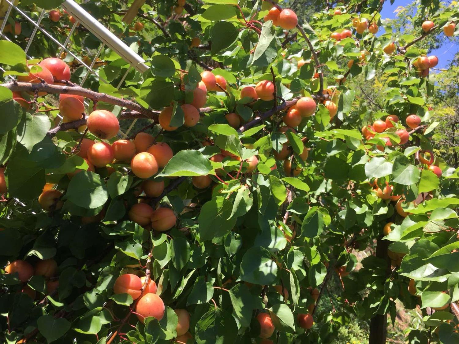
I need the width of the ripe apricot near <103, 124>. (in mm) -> 42 millimetres
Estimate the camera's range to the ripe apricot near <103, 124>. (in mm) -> 744 millimetres
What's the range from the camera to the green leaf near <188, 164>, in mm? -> 709 millimetres
